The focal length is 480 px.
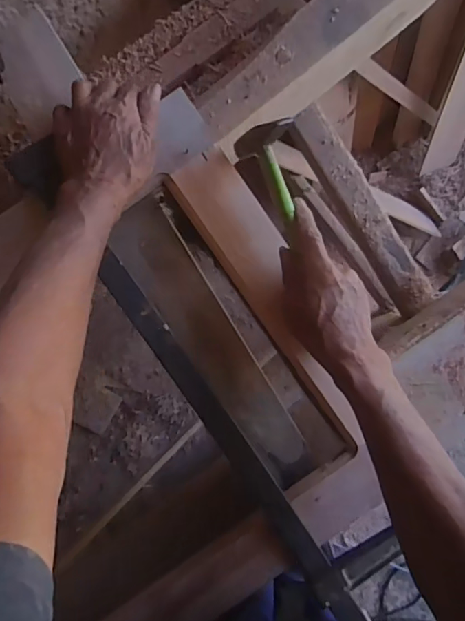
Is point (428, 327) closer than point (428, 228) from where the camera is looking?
Yes

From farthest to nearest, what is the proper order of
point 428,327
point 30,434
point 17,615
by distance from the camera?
1. point 428,327
2. point 30,434
3. point 17,615

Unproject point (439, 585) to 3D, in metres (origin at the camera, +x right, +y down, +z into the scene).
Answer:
(0.165, 0.219, 0.394)

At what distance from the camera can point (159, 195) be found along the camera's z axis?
0.515 metres

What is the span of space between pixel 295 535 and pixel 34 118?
529 mm

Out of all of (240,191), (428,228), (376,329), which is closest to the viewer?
(240,191)

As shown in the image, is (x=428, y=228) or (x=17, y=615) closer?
(x=17, y=615)

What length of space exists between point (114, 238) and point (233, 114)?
198mm

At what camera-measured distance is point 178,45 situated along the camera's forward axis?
614 millimetres

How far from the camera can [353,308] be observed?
44.5 cm

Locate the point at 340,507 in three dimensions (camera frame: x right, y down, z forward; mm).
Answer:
(119, 217, 542)

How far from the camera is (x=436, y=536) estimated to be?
0.396 metres

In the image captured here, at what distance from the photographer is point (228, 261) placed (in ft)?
1.702

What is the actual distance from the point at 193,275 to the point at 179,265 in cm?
1.9

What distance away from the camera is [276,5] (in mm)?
614

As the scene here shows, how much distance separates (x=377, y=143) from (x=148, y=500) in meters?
0.994

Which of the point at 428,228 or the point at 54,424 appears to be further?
the point at 428,228

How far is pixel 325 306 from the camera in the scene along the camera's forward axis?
434 millimetres

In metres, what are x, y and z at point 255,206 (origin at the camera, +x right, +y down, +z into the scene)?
(0.024, -0.109, 0.507)

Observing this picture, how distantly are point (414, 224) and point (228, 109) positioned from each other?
79.1 centimetres

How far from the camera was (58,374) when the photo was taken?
1.134 feet

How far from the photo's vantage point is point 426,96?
104.9 cm

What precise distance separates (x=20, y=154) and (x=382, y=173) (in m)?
0.977
